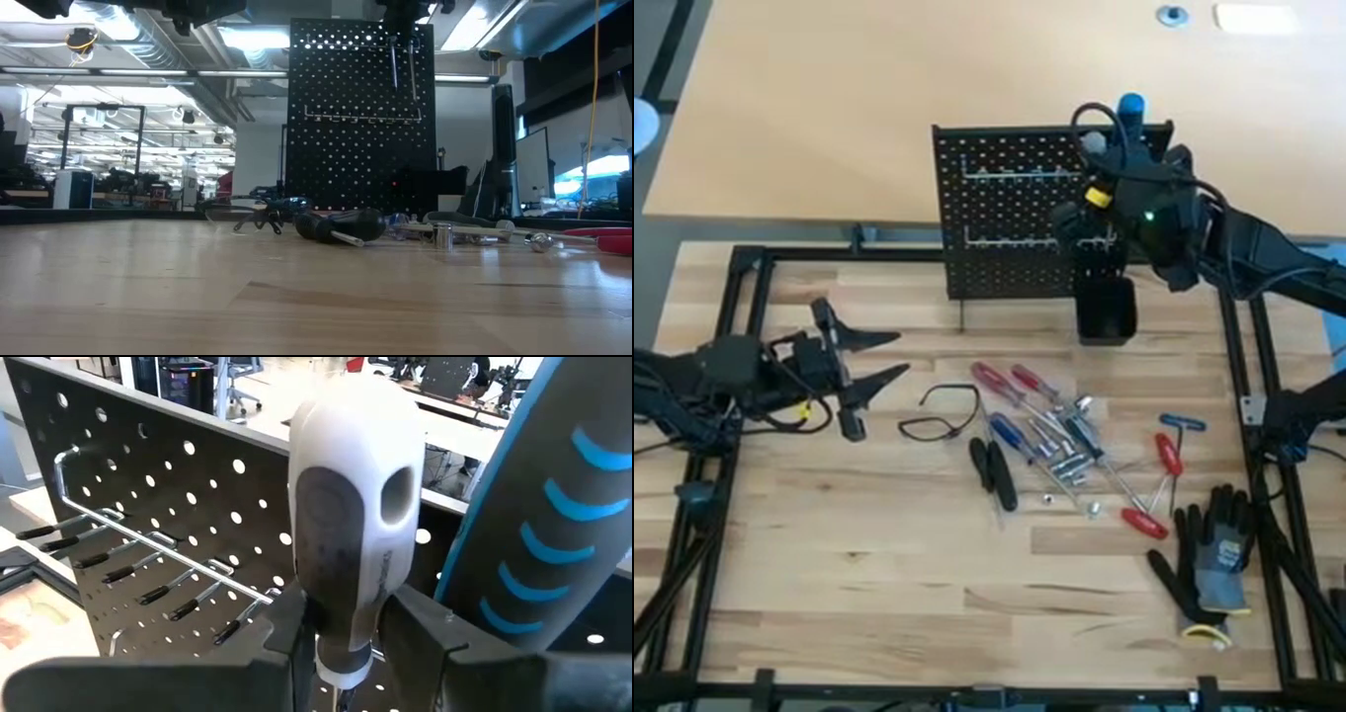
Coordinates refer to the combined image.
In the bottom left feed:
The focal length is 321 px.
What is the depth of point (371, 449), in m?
0.06
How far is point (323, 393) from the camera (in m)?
0.07
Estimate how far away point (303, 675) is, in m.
0.07
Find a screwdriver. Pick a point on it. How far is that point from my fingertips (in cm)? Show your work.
Where the fingertips would meet: pixel (345, 586), depth ≈ 10.9 cm
Screwdriver: pixel (354, 505), depth ≈ 6.4 cm
Ahead = object depth − fingertip depth = 6.4 − 10.9 = -4.5 cm
Right of the fingertips ≈ -0.2 cm
Down from the fingertips ≈ -2.4 cm
Distance = √(ahead² + right² + down²) = √((-4.5)² + (-0.2)² + (-2.4)²) = 5.1 cm
